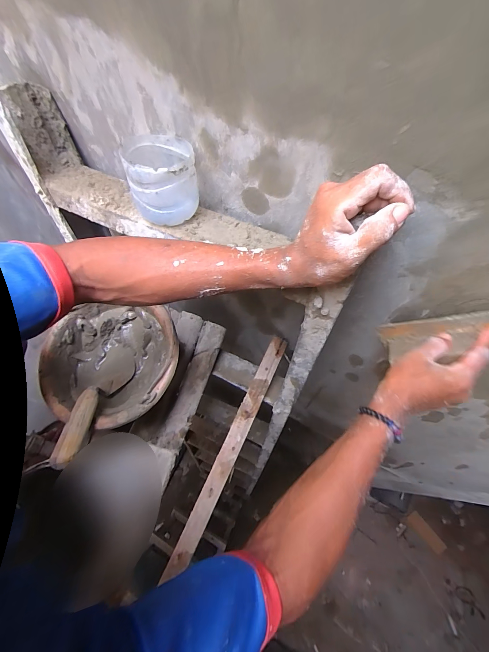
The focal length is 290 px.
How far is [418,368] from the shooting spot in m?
0.338

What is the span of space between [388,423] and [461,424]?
453 mm

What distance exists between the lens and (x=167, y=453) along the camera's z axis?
0.595 meters

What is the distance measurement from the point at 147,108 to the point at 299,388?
0.500m

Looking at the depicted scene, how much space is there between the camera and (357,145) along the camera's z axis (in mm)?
273

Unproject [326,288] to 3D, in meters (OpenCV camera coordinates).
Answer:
(0.093, -0.042, 0.324)

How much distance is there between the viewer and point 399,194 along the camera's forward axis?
0.218 meters

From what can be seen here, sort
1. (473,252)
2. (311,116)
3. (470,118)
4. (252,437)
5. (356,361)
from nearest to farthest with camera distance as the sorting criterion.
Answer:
(470,118) < (311,116) < (473,252) < (356,361) < (252,437)

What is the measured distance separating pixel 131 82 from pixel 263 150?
176mm

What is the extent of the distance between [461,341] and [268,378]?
39.5 centimetres

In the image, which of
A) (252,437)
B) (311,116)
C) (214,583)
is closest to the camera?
(214,583)

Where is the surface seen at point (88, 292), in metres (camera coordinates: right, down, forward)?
(-0.174, -0.037, 0.318)

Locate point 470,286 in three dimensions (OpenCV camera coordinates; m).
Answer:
(0.269, -0.047, 0.339)

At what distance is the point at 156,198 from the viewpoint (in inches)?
13.80

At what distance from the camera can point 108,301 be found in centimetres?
33.4

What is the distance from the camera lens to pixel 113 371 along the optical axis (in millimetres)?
575

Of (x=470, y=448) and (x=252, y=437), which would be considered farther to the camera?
(x=252, y=437)

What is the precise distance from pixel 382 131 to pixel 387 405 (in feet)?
0.935

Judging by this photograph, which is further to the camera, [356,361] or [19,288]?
[356,361]

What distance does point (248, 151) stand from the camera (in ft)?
1.091

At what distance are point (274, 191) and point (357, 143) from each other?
4.52 inches

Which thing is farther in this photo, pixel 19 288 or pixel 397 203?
pixel 19 288

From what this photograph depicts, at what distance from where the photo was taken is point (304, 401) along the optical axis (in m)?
1.130
